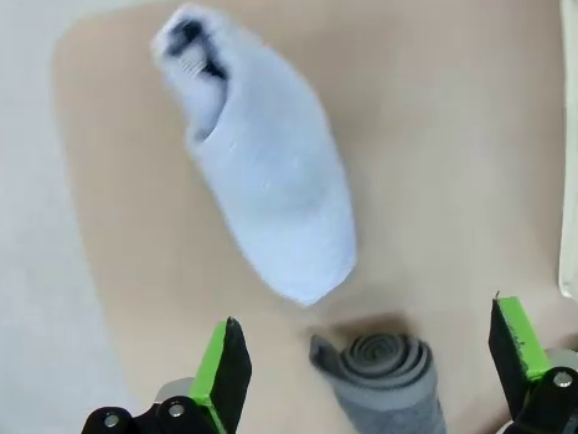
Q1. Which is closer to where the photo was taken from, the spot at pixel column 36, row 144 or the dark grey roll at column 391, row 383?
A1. The dark grey roll at column 391, row 383.

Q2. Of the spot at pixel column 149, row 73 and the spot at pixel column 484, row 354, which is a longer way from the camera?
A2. The spot at pixel column 484, row 354.

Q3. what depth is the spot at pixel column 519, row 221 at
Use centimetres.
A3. 34.4 centimeters.

